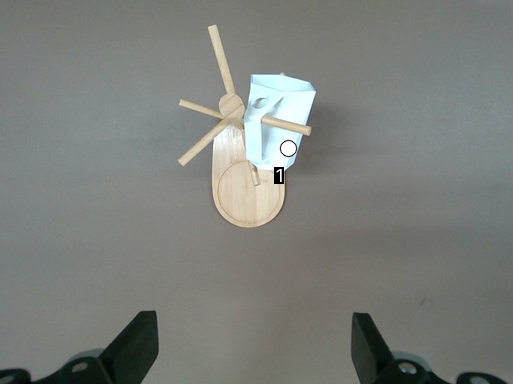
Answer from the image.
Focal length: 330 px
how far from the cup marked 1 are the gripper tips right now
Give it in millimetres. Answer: 291 mm.
